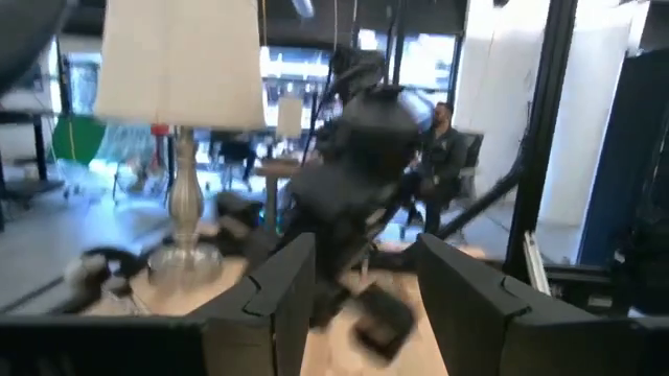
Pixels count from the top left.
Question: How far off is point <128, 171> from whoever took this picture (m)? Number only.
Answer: 4.08

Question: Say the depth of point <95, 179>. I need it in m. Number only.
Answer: 3.99

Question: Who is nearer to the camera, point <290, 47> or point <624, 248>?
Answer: point <624, 248>

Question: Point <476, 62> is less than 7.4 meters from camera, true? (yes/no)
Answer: yes

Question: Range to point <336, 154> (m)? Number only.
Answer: 0.26

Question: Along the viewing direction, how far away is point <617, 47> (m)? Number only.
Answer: 3.22

